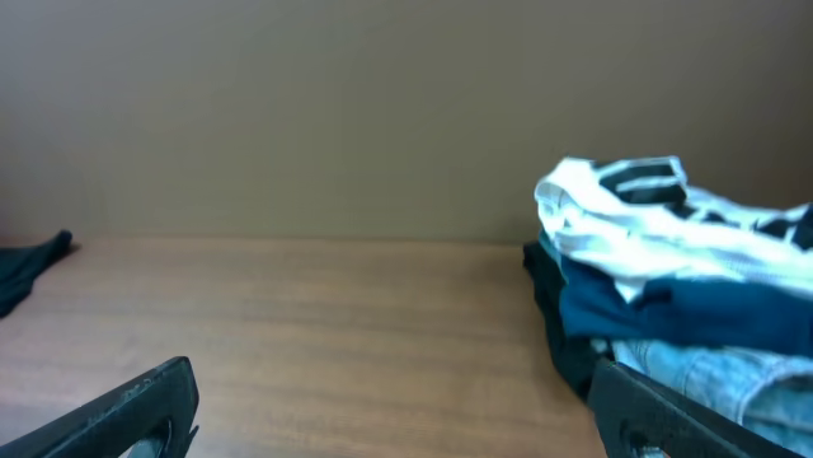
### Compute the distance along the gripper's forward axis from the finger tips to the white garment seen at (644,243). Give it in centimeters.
Roughly 23.4 centimeters.

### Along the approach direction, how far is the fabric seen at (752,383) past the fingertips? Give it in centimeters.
It's 12.4 centimeters.

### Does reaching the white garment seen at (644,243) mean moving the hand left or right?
Right, judging by the image.

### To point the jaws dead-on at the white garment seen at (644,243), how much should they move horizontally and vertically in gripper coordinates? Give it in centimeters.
Go 20.0 centimeters to the right and 8.2 centimeters down.

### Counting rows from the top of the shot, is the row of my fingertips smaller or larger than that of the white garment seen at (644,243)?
The row number is larger for the fingertips.

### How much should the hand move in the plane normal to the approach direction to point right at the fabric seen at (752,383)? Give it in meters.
The sideways and vertical offset from the gripper's axis to the fabric seen at (752,383) is 0.220 meters to the right and 0.125 meters down.

